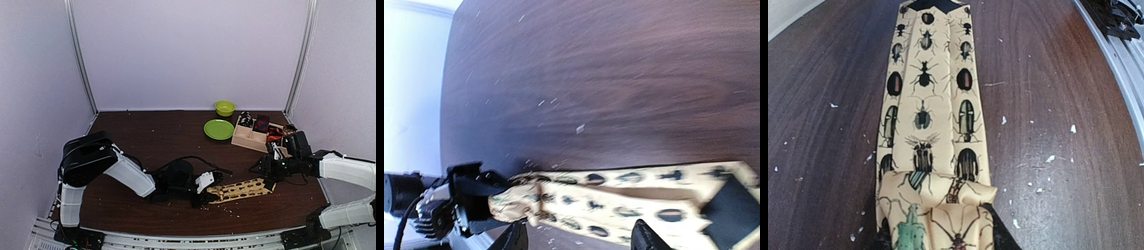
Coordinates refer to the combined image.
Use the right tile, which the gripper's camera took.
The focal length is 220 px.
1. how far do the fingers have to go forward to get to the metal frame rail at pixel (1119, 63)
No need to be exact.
approximately 0.12 m
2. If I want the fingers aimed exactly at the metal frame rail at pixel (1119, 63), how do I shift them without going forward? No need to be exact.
right 0.19 m, up 0.05 m
